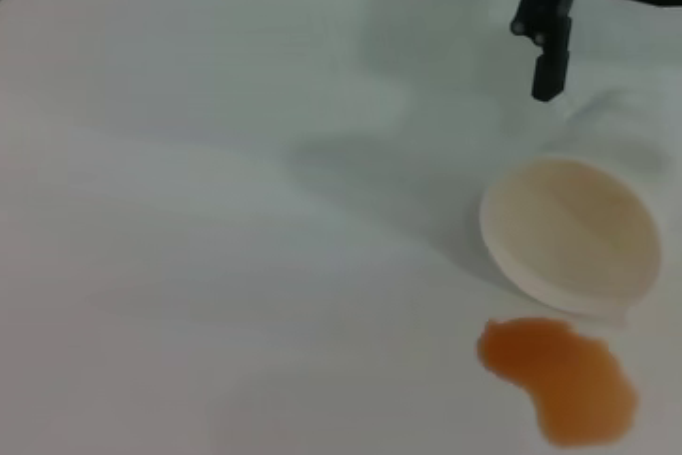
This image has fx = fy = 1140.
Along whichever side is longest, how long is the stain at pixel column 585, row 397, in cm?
6.2cm
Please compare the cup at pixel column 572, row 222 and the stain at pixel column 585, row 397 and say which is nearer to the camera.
The stain
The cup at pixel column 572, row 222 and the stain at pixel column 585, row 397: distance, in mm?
90mm
